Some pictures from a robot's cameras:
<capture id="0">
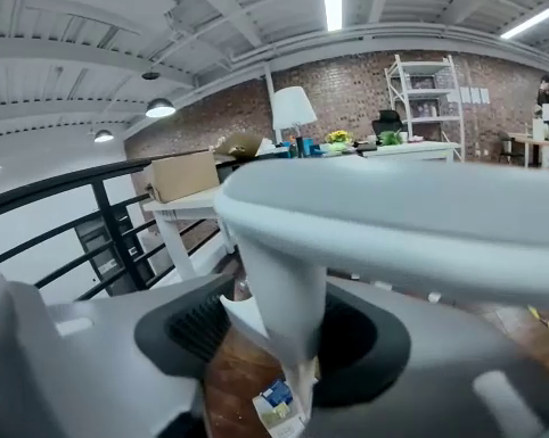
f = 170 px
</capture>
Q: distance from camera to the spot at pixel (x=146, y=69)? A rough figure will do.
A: Approx. 1.8 meters.
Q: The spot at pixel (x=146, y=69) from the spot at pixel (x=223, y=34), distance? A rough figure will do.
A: Approx. 1.5 meters.
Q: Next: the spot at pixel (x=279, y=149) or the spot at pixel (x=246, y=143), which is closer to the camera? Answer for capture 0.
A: The spot at pixel (x=246, y=143).
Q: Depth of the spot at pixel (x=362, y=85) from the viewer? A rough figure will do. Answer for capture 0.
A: Approx. 2.3 meters.
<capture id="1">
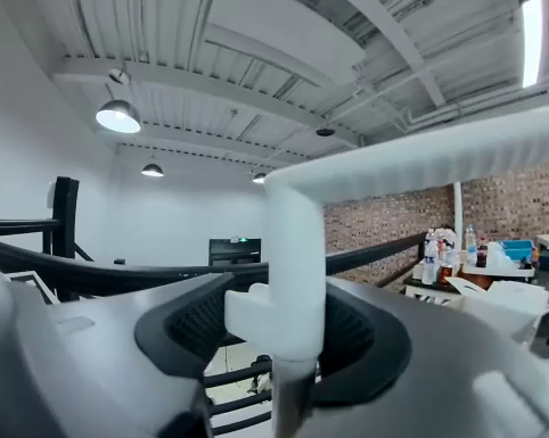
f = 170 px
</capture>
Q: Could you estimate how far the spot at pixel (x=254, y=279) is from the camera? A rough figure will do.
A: Approx. 0.5 meters.
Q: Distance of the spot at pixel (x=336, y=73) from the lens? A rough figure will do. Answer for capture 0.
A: Approx. 2.3 meters.
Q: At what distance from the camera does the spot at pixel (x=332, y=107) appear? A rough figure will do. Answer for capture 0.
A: Approx. 2.6 meters.
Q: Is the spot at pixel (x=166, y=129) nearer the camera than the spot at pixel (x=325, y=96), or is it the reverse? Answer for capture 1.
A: The spot at pixel (x=325, y=96).
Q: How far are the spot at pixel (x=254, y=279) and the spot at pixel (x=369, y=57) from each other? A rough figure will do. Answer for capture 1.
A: Approx. 2.5 meters.
